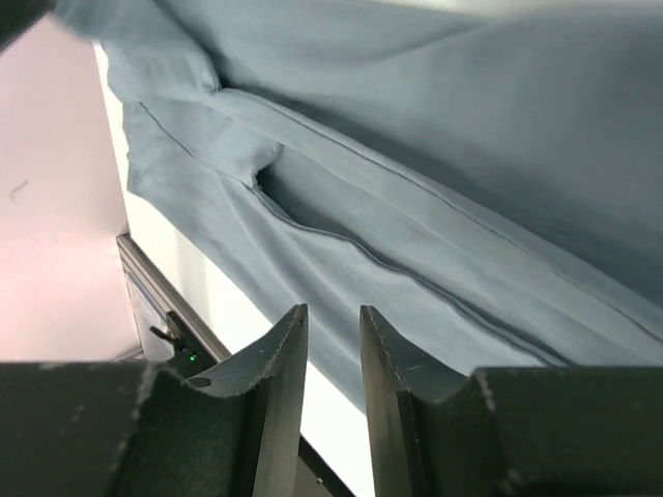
Input: Please tell me the depth of the surface at column 110, row 217 as seen from the camera. In inches, please. Number only.
Output: 26.0
Input: Please tell me the depth of the surface at column 197, row 177 as seen from the camera. In inches, please. Number only.
Output: 14.5
Input: Please tell me the depth of the surface at column 609, row 290 as seen from the camera. In inches, please. Number only.
Output: 5.6
Input: Please tell me the depth of the surface at column 69, row 302 as seen from the camera. In inches, please. Number only.
Output: 27.7
Input: Please tell me the depth of the surface at column 484, row 316 as seen from the camera. In inches, please. Number only.
Output: 7.4
Input: Please tell me the depth of the surface at column 520, row 168 as seen from the camera. In inches, please. Number only.
Output: 6.3
